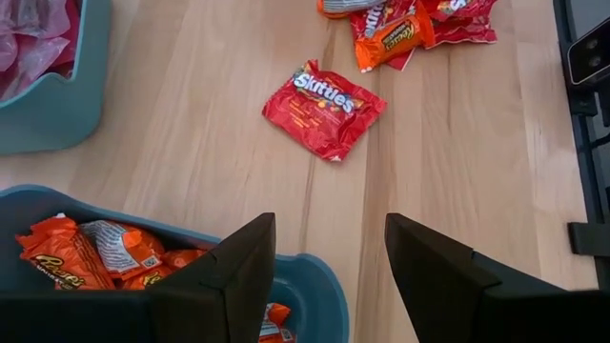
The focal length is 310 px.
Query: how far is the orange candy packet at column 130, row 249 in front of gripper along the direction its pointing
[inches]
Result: 2.2 in.
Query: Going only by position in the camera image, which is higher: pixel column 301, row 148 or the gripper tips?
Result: Pixel column 301, row 148.
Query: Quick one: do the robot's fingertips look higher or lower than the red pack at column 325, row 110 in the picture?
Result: Lower.
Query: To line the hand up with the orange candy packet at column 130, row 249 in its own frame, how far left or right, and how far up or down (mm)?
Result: Left 114 mm; down 47 mm.
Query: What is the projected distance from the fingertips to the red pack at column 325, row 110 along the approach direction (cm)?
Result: 16.8 cm.
